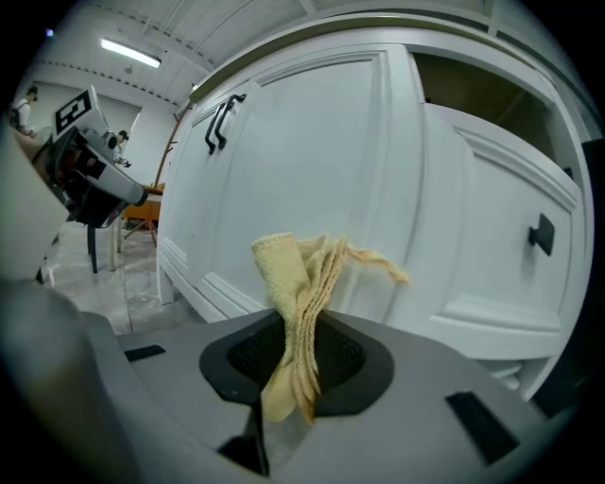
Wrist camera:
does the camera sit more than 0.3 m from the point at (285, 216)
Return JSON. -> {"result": false}
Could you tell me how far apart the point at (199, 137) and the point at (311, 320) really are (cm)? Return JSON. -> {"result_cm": 43.8}
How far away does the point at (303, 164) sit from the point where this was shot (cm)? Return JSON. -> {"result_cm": 14.0}
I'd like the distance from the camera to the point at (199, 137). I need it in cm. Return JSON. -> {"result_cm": 26.1}
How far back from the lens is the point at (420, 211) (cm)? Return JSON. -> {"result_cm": 9.3}
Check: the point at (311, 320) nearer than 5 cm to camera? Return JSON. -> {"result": false}
